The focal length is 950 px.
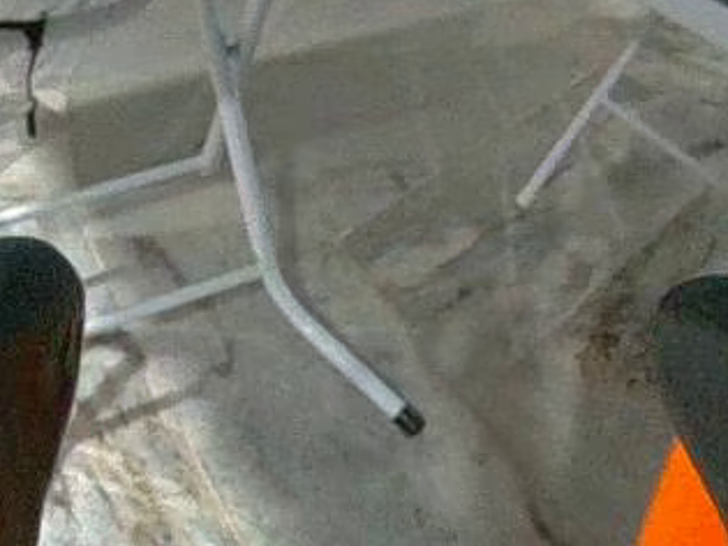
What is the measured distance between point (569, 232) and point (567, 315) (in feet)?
0.534

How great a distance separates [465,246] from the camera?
48.73 inches

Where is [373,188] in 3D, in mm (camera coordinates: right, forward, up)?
(11, 1310, 118)

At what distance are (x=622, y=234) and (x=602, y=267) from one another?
79 millimetres

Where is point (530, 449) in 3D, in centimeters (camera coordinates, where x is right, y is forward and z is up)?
(17.5, 100.6, -18.8)

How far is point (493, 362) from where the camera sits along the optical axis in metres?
1.091

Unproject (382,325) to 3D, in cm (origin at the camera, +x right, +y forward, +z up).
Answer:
(2.0, 112.1, -6.2)

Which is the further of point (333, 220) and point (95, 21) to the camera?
point (333, 220)

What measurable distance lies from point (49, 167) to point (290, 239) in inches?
14.37

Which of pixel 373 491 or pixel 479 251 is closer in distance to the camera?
pixel 373 491

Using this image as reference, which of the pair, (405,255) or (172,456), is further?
(405,255)

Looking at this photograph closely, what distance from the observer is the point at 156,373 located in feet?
3.407

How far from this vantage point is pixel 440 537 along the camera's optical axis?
0.923 meters

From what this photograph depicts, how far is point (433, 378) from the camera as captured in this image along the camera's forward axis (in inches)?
41.98

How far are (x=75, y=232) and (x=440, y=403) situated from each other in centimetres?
52.3

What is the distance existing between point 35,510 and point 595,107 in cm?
121.5

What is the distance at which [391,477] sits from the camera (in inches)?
38.09

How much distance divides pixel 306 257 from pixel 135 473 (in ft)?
1.219

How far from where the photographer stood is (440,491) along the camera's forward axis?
95.9 cm

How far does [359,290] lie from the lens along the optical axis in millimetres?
1161

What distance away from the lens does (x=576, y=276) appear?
3.969ft
